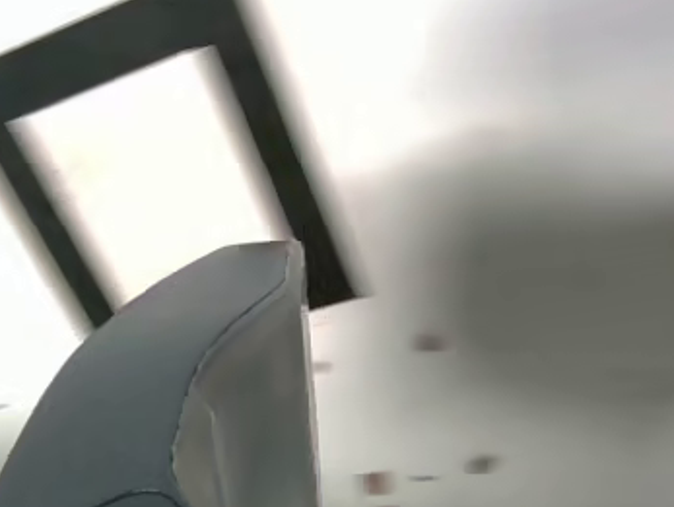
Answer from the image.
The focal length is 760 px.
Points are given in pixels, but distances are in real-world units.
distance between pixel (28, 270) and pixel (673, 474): 23 cm
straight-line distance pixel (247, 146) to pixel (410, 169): 5 cm
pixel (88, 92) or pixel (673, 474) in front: pixel (88, 92)
